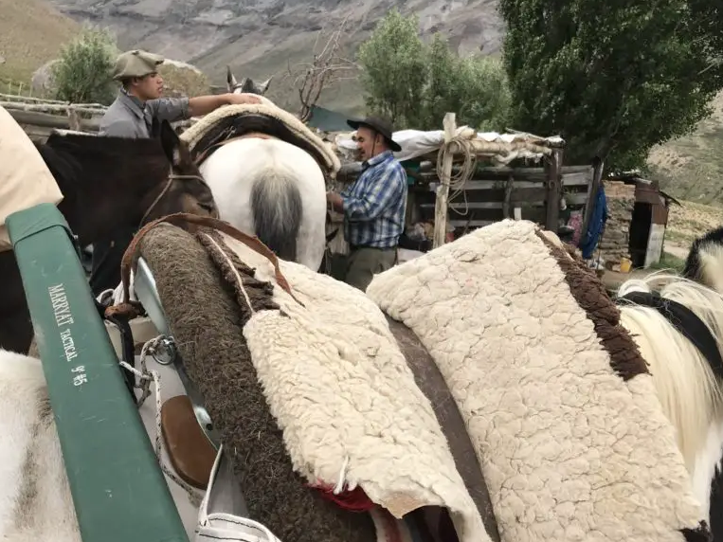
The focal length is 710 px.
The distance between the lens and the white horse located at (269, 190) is 280 centimetres.
